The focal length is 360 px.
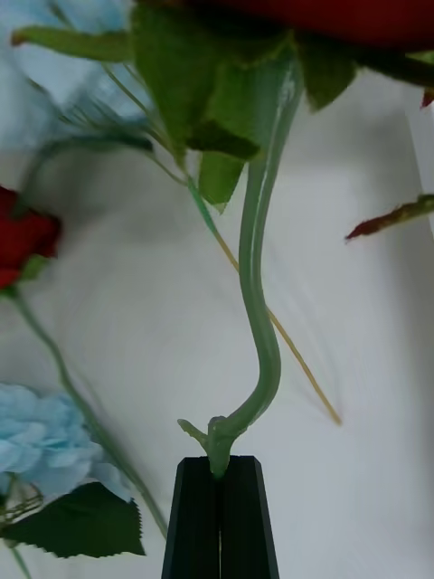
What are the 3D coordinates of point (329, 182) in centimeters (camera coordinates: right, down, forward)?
(6.6, -6.1, 20.0)

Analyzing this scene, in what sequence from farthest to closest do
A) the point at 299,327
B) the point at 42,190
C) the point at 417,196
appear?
1. the point at 42,190
2. the point at 299,327
3. the point at 417,196

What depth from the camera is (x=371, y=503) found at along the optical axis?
22.9 centimetres

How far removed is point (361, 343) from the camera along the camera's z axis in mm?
212

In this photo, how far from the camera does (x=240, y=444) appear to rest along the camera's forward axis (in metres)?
0.246

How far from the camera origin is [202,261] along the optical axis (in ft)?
0.747

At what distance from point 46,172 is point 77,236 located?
0.160ft

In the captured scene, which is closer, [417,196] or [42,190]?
[417,196]

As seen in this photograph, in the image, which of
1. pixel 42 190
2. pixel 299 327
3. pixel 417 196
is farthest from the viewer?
pixel 42 190

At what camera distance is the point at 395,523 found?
22.7 cm

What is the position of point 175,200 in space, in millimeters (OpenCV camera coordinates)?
(-23, -57, 224)

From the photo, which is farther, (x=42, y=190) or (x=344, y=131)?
(x=42, y=190)

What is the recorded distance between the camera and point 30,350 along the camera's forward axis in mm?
278

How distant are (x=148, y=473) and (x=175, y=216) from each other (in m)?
0.194

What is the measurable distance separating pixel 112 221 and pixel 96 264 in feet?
0.109

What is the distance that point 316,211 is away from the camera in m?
0.204

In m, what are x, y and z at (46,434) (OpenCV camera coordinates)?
(-0.111, 0.096, 0.236)

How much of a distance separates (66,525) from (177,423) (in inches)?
3.52

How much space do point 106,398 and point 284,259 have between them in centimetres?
16.8

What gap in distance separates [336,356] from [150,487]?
0.176 m

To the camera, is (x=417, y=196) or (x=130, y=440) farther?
(x=130, y=440)

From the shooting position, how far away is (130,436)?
0.268 meters

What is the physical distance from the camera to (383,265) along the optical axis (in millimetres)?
200
